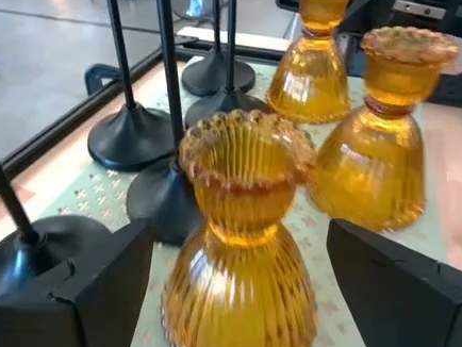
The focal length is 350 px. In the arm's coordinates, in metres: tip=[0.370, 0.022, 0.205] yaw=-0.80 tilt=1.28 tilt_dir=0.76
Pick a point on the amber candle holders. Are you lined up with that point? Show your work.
Amber candle holders: at (238, 243)
Spot straight below the gripper: (241, 235)
Gap right in the image ≈ -0.001 m
Gap up in the image ≈ -0.006 m
Image right, in the arm's axes = (cos(yaw), sin(yaw)) = (cos(-0.80), sin(-0.80)) = (0.697, -0.717)
Image up, in the arm's axes = (-sin(yaw), cos(yaw)) = (0.717, 0.697)
Move = gap right * image right + gap up * image up = -0.001 * (0.697, -0.717) + (-0.006) * (0.717, 0.697) = (-0.005, -0.003) m
Goal = tip + move = (0.370, 0.022) + (-0.005, -0.003) = (0.365, 0.019) m
Distance to move = sqrt((-0.005)^2 + (-0.003)^2) = 0.006 m
Lined up (within 0.02 m)? 0.006 < 0.02, so yes
